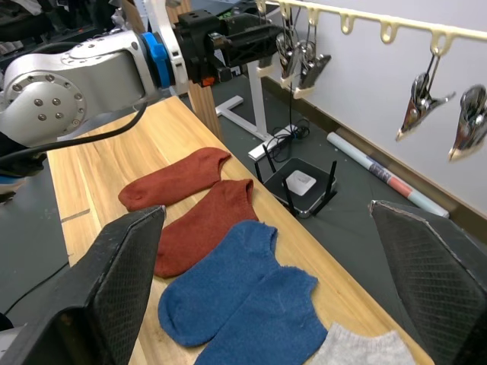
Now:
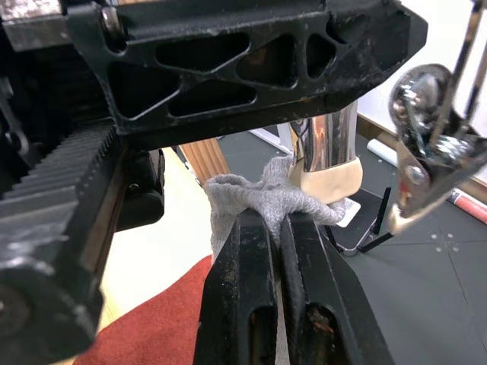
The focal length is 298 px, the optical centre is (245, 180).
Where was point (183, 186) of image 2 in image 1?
[186, 119]
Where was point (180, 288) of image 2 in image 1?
[184, 164]
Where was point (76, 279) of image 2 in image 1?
on the gripper
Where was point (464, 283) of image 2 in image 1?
hidden
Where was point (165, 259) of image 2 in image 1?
[174, 154]
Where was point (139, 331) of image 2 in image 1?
[160, 181]
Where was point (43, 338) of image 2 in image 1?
on the gripper
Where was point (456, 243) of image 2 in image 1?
hidden
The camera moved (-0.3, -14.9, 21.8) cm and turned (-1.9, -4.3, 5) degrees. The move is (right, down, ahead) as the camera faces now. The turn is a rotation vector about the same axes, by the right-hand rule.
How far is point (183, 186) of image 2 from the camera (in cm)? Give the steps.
In image 1: (186, 119)
Lens distortion: small
Corrected for the turn = (186, 119) rotated by (1.9, 4.3, -5) degrees = (203, 114)
Shift in y = 114 - 186 = -72 px
Pixels from centre = 114 - 180 = -66 px
Depth = (focal length * move down - pixels from centre * move ahead) / shift = (298 * (-14.9) - (-66) * 21.8) / (-72) = (-4440.2 - (-1438.8)) / (-72) = -3001.4 / (-72) = 41.7 cm
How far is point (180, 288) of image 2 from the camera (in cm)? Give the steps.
In image 1: (184, 164)
Lens distortion: small
Corrected for the turn = (184, 164) rotated by (1.9, 4.3, -5) degrees = (205, 159)
Shift in y = 159 - 288 = -129 px
Pixels from centre = 159 - 180 = -21 px
Depth = (focal length * move down - pixels from centre * move ahead) / shift = (298 * (-14.9) - (-21) * 21.8) / (-129) = (-4440.2 - (-457.8)) / (-129) = -3982.4 / (-129) = 30.9 cm
